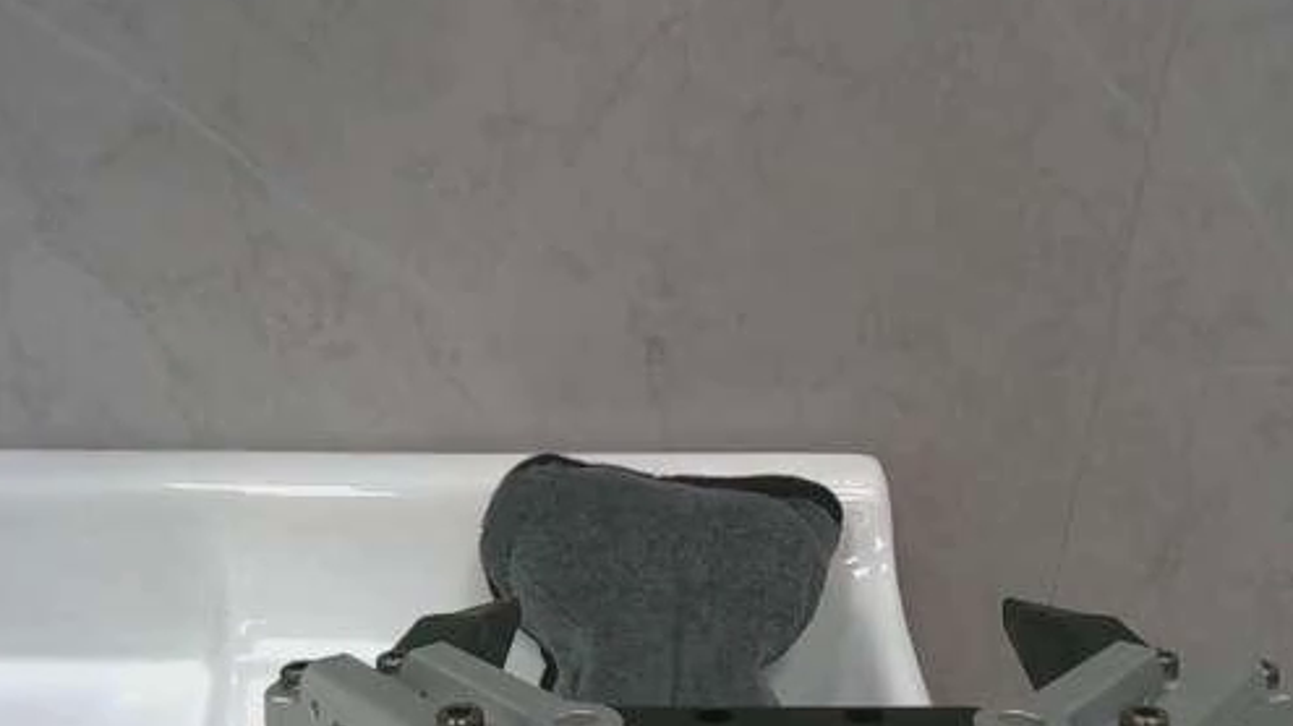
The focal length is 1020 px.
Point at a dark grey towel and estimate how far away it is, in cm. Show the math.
Location: (664, 586)
Edges: (486, 570), (816, 601)
Apparent size = sqrt((816 - 486)^2 + (601 - 570)^2) = 331 px
Actual size ≈ 9.5 cm
Distance = focal length * actual size / apparent size = 1020 * 9.5 / 331 = 29.3 cm
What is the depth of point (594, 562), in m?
0.271
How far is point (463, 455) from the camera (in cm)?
33.9
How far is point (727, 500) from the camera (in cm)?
30.0
